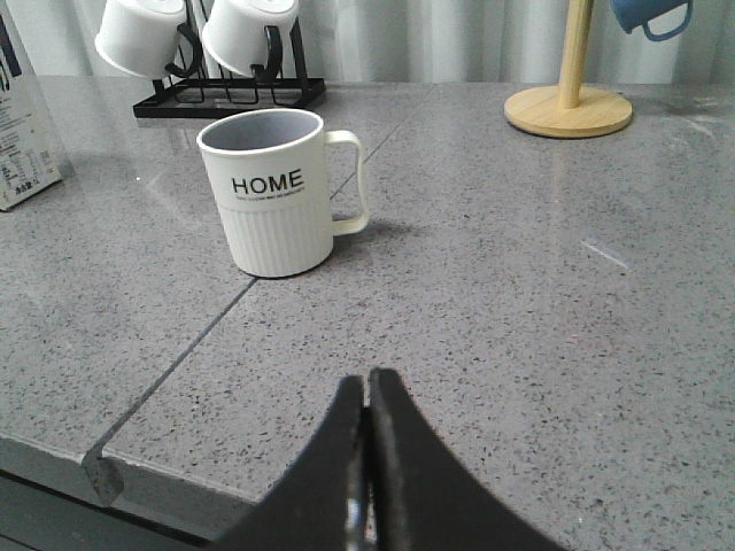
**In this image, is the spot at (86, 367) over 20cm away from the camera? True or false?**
true

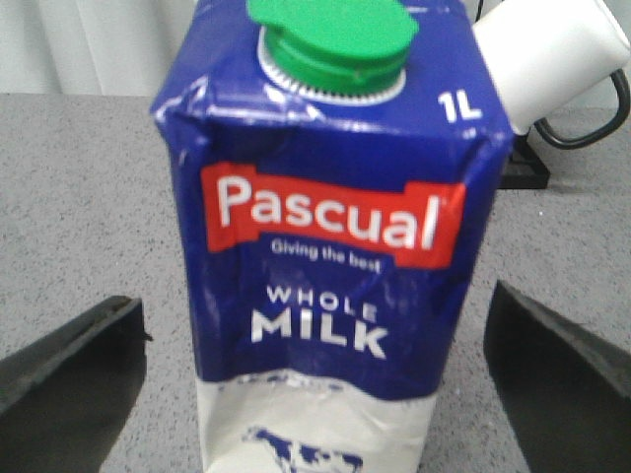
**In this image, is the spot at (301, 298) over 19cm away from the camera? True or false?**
false

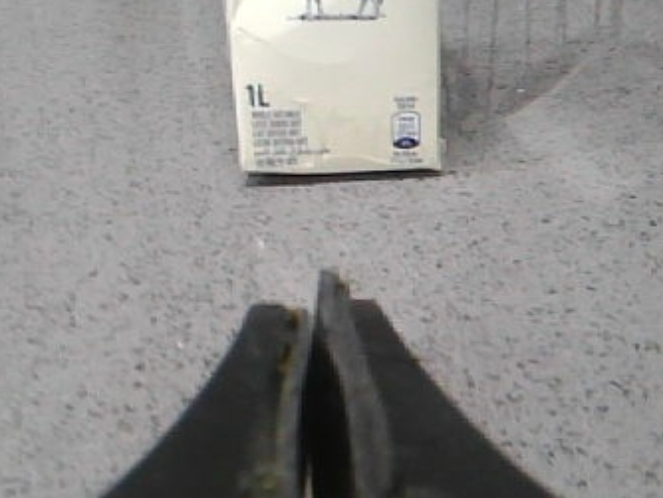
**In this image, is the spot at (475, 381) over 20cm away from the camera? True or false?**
true

